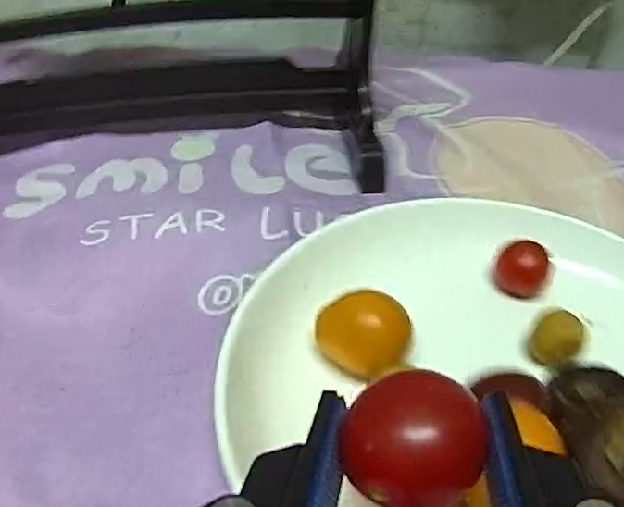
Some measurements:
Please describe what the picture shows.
A gripper holds a round red fruit resembling a tomato above a pale plate of assorted small produce, which rests on a purple printed cloth beside a dark rack.
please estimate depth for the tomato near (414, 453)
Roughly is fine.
Approx. 4 inches.
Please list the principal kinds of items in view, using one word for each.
Gripper, tomatoes, plate, tablecloth, rack
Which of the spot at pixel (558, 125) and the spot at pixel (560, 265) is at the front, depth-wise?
The spot at pixel (560, 265).
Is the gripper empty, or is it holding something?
The gripper is holding a round red item between its jaws.
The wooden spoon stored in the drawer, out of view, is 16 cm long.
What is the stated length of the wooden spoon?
16 cm
